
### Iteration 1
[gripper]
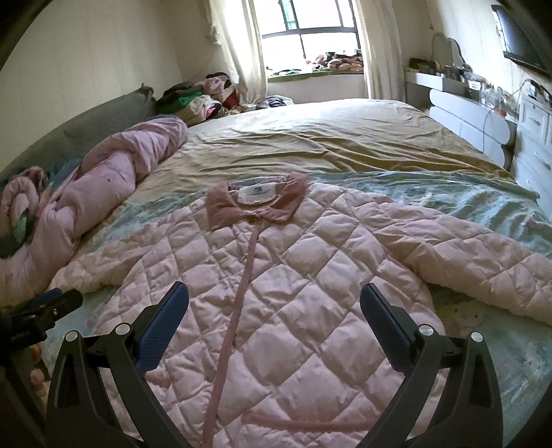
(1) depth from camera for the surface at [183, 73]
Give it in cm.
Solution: 216 cm.
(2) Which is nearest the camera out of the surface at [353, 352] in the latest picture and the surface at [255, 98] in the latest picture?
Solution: The surface at [353, 352] in the latest picture.
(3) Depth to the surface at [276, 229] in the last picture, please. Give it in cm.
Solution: 39 cm.

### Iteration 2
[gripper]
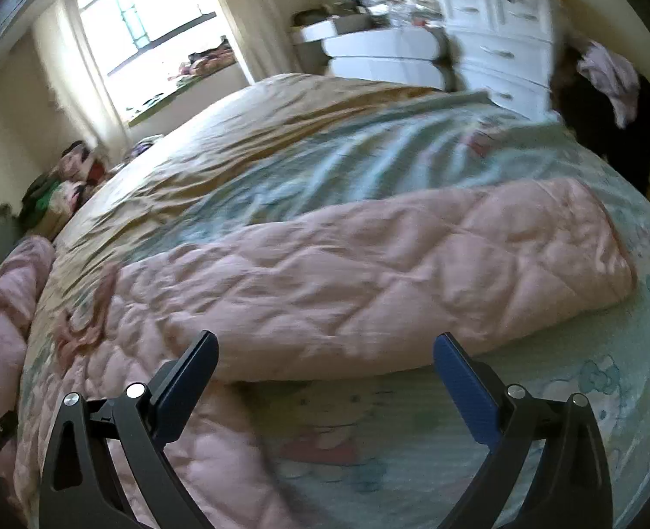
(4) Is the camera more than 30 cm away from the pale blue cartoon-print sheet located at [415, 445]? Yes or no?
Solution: No.
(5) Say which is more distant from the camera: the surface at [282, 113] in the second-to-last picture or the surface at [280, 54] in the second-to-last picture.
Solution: The surface at [280, 54] in the second-to-last picture.
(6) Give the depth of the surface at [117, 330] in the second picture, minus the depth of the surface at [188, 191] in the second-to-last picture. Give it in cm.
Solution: -38 cm.
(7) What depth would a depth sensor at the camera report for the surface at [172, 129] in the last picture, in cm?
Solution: 204 cm.
